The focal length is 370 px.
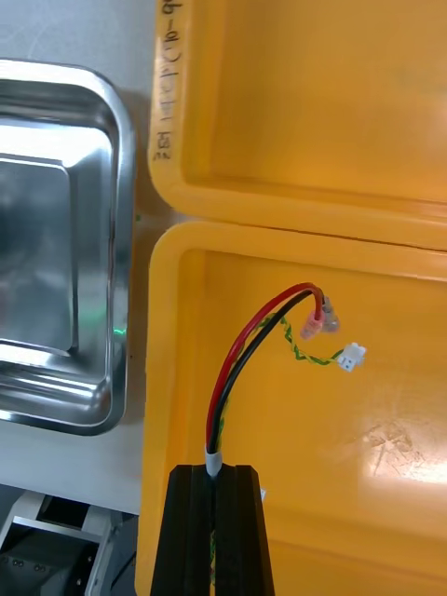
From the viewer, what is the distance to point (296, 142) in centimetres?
22.9

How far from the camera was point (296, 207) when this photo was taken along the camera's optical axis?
18.0 centimetres

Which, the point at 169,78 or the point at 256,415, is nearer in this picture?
the point at 169,78

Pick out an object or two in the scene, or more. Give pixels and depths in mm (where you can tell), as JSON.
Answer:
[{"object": "tray", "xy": [56, 232], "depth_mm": 270}, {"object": "cable", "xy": [232, 373]}]

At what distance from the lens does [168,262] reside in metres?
0.196

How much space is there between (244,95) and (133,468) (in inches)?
12.33

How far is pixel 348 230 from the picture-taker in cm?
18.0

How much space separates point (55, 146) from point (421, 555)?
440 millimetres

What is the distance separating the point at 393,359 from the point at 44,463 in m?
0.322

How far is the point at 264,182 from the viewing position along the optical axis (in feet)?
0.783

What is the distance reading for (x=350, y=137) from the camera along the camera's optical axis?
223 mm

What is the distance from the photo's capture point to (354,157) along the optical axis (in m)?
0.227

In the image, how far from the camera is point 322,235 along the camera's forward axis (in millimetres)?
183

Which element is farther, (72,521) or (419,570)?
(72,521)

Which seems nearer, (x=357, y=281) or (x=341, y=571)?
(x=357, y=281)

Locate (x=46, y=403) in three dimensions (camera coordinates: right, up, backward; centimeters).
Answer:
(-13.7, -8.6, -29.6)

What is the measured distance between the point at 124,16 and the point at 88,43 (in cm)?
2.8

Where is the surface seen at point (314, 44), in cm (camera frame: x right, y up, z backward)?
(5.7, 14.7, -21.1)
